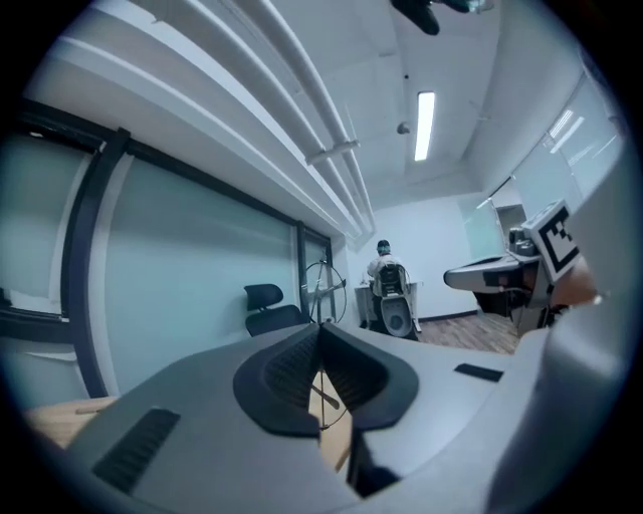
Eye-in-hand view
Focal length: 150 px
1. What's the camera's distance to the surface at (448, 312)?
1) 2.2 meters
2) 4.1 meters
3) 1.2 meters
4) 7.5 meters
1) 2.2 meters
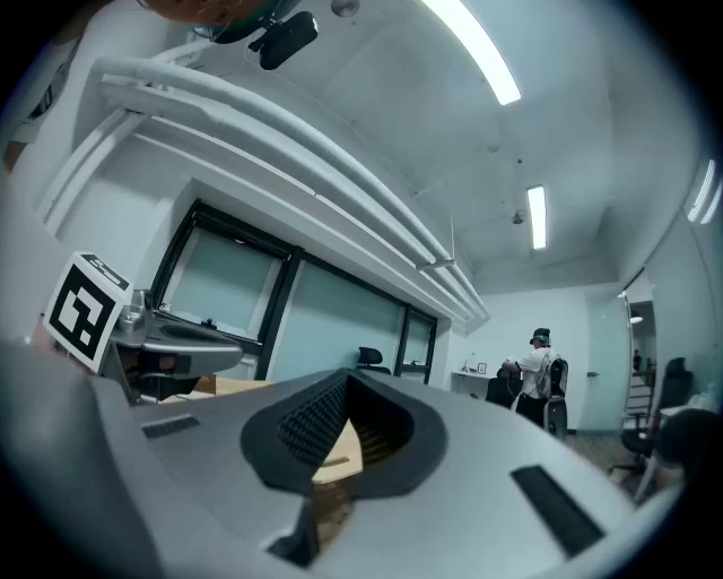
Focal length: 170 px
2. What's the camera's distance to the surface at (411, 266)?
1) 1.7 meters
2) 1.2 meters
1) 1.7 meters
